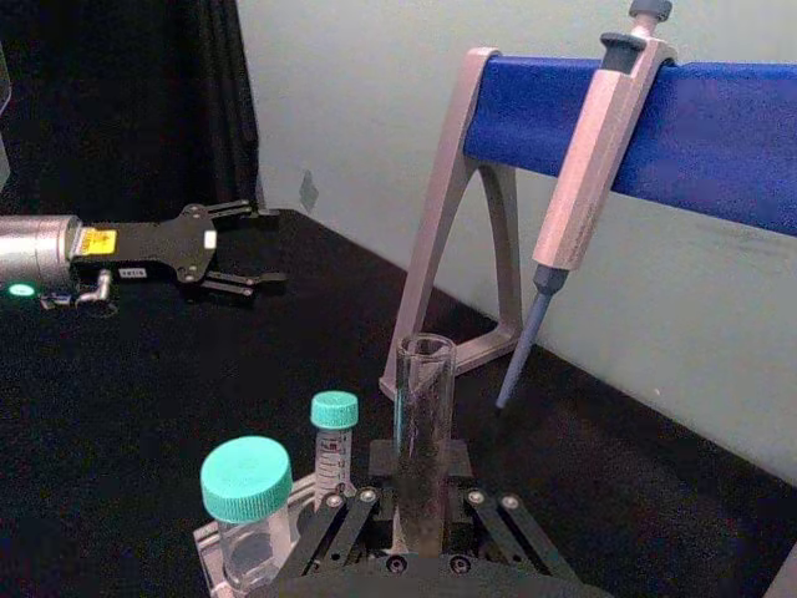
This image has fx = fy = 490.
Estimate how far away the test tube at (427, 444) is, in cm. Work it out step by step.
Real size ≈ 1.5 cm
Edges: (395, 443), (448, 446)
Size in pixels = √((448 - 395)² + (446 - 443)²) = 53 px
Depth = focal length · real size / size in pixels = 490 · 1.5 / 53 = 13.9 cm
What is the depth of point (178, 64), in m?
0.840
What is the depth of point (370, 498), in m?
0.134
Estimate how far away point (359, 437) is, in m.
0.378
